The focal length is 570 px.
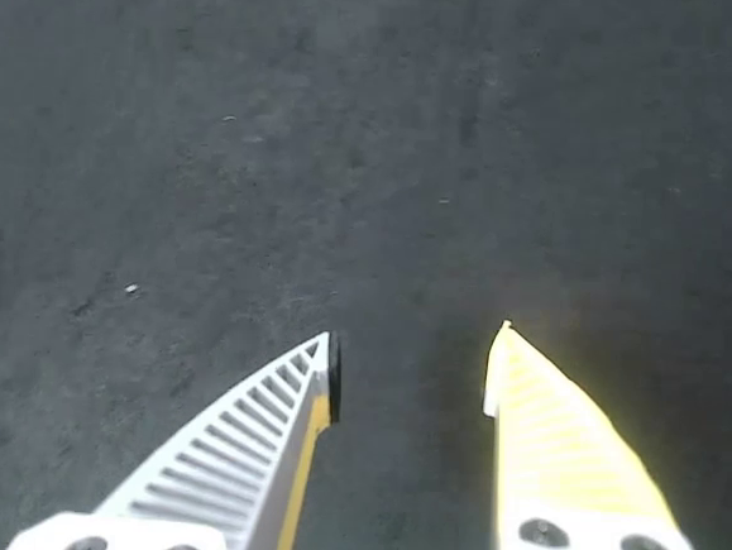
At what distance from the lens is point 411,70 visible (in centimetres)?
18.9

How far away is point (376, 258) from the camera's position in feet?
0.588

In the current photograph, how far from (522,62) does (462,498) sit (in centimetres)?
13.8

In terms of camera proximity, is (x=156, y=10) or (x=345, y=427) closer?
(x=345, y=427)

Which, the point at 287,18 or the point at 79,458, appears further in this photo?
the point at 287,18

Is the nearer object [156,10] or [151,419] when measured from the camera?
[151,419]

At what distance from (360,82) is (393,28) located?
0.88 inches

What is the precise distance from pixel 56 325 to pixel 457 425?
12.6 centimetres

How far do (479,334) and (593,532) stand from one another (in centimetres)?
9.8

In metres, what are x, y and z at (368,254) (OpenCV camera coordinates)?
(0.001, -0.006, 0.179)

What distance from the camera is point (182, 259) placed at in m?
0.181

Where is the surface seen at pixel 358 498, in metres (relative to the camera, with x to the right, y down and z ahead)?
(-0.002, 0.064, 0.167)

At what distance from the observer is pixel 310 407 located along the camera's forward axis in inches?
4.34

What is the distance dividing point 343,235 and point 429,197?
30mm

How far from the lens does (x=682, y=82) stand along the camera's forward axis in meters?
0.186

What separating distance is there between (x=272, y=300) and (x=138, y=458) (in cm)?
6.0

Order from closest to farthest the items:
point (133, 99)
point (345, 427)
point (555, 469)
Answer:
1. point (555, 469)
2. point (345, 427)
3. point (133, 99)

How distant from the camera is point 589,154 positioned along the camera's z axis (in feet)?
0.599

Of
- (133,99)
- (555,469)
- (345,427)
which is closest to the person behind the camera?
(555,469)

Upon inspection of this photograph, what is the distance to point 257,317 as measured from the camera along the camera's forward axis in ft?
0.582

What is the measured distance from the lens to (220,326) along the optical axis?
0.581 feet

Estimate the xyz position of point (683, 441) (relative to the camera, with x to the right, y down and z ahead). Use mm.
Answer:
(91, 48, 167)

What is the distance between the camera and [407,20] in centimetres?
19.2
